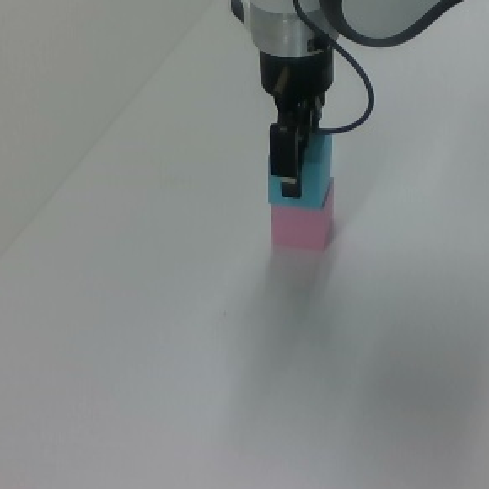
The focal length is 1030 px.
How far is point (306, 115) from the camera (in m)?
1.060
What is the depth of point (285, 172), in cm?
105.1
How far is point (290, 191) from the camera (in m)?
1.089
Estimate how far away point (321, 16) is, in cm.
97.1
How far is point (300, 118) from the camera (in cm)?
104.6
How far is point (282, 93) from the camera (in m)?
1.031
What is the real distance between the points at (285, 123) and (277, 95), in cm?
3.1
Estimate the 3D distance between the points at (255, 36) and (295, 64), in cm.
4.9
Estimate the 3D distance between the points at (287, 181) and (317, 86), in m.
0.110
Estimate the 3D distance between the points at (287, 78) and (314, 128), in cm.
13.9
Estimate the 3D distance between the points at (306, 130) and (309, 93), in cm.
4.8
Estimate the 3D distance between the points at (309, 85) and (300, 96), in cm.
1.5
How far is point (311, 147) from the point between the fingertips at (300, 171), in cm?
4.1
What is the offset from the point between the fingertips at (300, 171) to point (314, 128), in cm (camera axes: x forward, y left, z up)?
0.8, -1.6, 4.7
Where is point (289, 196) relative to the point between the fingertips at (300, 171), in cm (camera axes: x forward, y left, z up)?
-4.1, 1.7, -2.9
